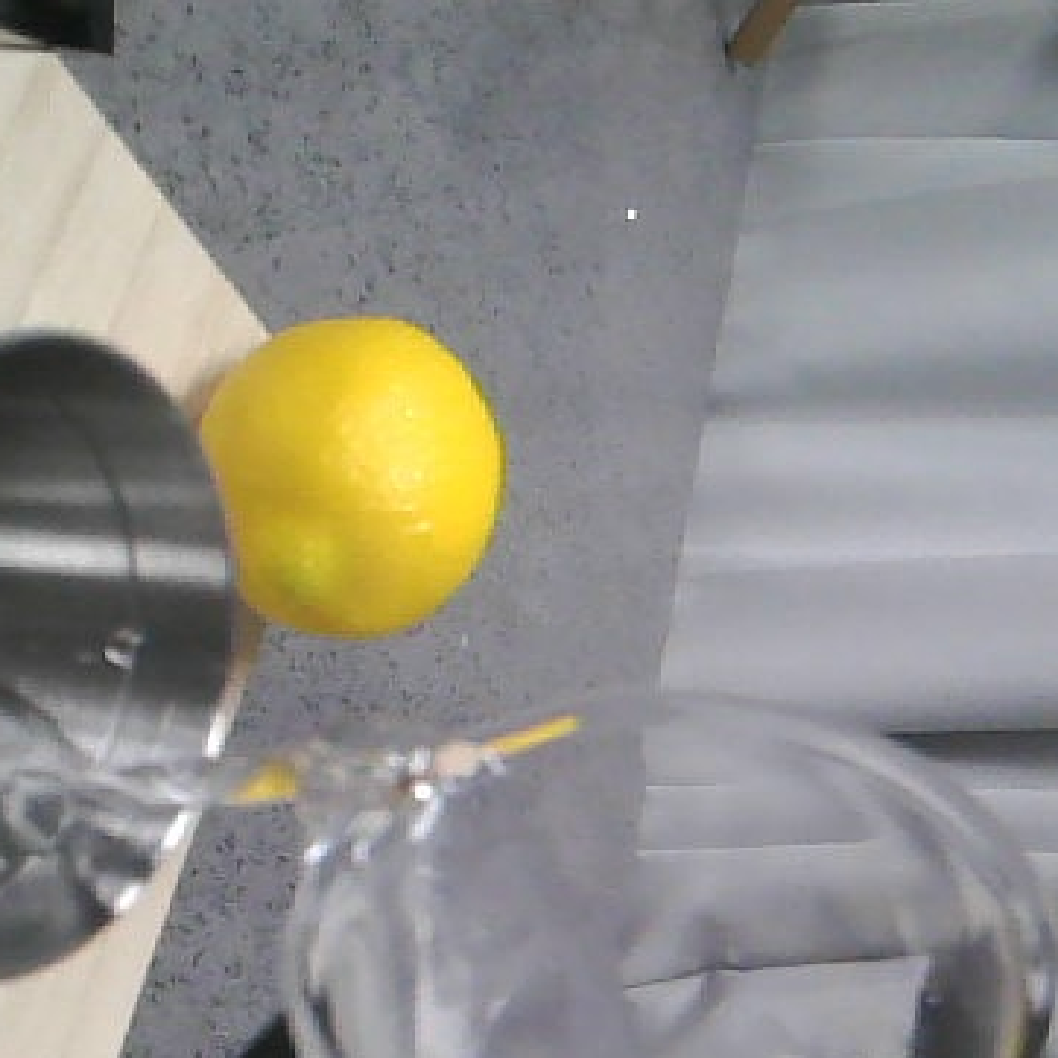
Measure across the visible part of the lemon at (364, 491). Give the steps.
Actual size: about 6.8 cm
Opposite edges: (320, 322), (400, 627)
Size in pixels = sqrt((400 - 320)^2 + (627 - 322)^2) = 315 px
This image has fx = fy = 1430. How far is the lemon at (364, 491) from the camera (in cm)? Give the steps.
Depth = focal length * actual size / size in pixels = 1430 * 6.8 / 315 = 30.9 cm
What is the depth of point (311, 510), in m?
0.286
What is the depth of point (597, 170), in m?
0.604
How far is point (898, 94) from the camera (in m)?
0.814
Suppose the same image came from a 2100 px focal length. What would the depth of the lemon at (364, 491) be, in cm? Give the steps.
Depth = focal length * actual size / size in pixels = 2100 * 6.8 / 315 = 45.3 cm
